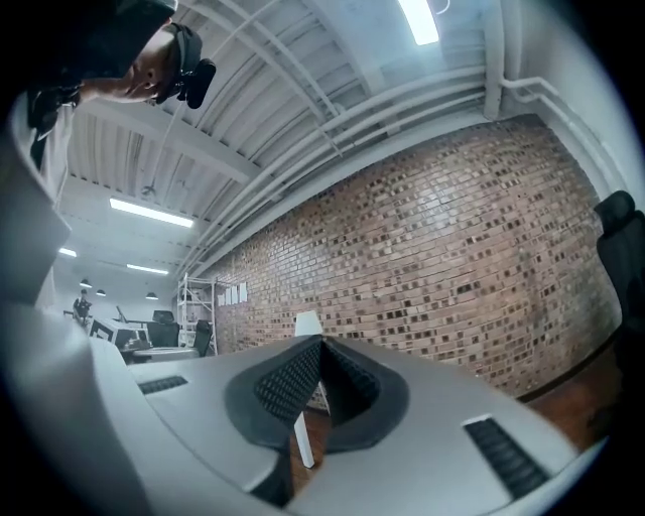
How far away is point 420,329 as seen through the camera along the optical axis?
0.873 m

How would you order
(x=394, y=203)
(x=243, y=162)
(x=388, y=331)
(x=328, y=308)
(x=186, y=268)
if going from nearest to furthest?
(x=388, y=331)
(x=394, y=203)
(x=328, y=308)
(x=243, y=162)
(x=186, y=268)

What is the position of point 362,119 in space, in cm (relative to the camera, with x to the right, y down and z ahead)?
(41.2, -139.2, 120.3)

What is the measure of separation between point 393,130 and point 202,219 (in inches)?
130.14

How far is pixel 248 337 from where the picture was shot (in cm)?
184.8

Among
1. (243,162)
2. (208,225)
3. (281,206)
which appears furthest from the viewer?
(208,225)

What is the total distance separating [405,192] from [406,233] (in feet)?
1.162

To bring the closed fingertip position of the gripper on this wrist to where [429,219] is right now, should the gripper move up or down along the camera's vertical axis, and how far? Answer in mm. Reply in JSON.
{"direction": "up", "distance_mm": 328}

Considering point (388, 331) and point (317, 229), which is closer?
point (388, 331)

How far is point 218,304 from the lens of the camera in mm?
2553

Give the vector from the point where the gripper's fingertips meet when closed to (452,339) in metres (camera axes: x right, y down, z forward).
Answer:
(0.865, 0.495, 0.634)

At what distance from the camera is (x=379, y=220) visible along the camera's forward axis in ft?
3.910

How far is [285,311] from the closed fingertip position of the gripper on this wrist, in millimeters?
1594

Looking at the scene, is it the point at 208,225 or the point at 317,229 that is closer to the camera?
the point at 317,229

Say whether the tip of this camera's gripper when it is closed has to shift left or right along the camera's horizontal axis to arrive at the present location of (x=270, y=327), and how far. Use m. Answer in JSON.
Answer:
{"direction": "left", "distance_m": 0.596}

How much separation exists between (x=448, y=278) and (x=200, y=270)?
16.749 feet

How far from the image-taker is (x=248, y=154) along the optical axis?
152.8 cm

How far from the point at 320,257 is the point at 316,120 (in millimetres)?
1320

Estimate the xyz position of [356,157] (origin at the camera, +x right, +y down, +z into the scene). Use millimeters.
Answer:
(369, -1055, 1435)

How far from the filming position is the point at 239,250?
7.864ft

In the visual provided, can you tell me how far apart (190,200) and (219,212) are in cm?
54.0

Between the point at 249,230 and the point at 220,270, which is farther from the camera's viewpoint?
the point at 220,270

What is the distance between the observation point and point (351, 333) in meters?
1.135

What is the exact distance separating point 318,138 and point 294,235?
1126mm

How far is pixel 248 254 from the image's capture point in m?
2.193

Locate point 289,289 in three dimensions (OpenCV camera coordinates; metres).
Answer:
(-0.344, 0.361, 1.584)

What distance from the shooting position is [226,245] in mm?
2770
